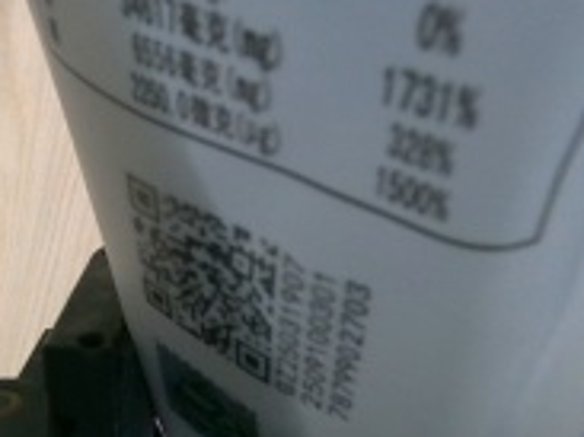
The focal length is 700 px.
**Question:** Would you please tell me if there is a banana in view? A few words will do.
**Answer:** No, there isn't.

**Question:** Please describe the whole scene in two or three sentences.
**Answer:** A pale, smooth container or package fills most of the view, printed with part of a nutrition-style table, a square code and rows of digits. A dark, hard-edged part is at the lower left, in front of a light wood-like surface. The picture is somewhat blurry and tilted.

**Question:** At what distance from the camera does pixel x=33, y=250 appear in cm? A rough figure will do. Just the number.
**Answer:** 29

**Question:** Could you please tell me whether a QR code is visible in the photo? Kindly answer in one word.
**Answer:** Yes

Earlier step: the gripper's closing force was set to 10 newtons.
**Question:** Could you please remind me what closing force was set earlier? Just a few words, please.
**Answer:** 10 newtons

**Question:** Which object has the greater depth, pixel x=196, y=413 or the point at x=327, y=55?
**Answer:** pixel x=196, y=413

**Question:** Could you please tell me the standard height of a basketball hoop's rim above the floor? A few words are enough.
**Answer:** About 3.05 metres (10 feet)

